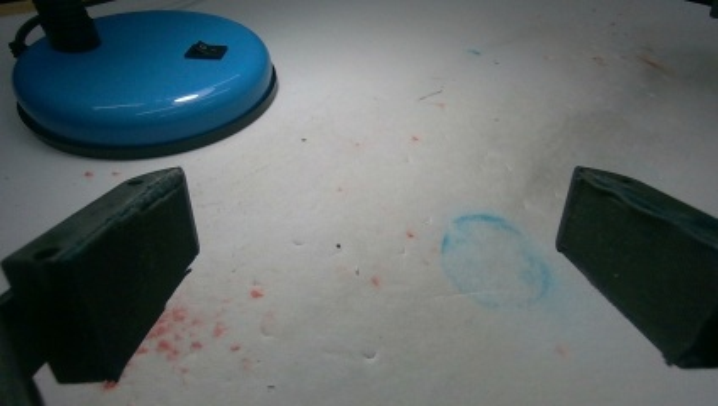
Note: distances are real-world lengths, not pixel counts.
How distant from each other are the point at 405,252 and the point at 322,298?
0.041 meters

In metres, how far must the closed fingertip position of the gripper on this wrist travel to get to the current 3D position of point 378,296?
0.055

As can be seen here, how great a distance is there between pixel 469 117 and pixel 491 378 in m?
0.160

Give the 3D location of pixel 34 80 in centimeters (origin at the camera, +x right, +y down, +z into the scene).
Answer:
(-16.7, -6.3, 18.8)

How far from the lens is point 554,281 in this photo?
0.154m

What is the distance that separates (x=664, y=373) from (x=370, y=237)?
119mm

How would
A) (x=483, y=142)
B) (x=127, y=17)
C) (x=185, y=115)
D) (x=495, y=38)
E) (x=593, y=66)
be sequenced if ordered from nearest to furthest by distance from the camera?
(x=185, y=115)
(x=483, y=142)
(x=127, y=17)
(x=593, y=66)
(x=495, y=38)

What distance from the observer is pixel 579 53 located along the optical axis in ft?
1.033

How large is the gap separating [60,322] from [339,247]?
0.370 ft

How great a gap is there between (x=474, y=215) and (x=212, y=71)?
163 mm

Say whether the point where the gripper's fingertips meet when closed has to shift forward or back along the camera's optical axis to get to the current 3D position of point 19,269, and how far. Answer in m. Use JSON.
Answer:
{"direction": "back", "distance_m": 0.060}

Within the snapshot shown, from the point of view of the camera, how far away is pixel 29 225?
15.5cm

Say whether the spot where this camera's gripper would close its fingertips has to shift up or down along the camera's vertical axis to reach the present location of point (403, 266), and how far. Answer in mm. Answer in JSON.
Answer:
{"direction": "down", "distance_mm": 31}

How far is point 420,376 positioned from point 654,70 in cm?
33.1

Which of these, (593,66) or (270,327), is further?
(593,66)

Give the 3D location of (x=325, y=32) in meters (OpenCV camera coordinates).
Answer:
(-0.028, -0.144, 0.309)

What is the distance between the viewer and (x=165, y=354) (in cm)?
12.4

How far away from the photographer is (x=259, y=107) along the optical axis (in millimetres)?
218

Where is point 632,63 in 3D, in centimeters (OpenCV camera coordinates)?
(23.0, -11.8, 30.7)

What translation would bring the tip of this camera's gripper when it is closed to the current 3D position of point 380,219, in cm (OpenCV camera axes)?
(0.5, 1.2, 6.4)

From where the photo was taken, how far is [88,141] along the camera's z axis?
18.2 cm

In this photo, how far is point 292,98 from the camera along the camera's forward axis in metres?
0.237

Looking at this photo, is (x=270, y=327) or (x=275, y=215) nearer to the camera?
(x=270, y=327)

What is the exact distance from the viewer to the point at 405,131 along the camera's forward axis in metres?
0.220

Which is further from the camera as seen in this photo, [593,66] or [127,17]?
[593,66]

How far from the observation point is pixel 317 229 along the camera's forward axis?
0.165m

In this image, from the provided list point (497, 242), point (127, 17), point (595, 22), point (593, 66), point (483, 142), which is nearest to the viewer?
point (497, 242)
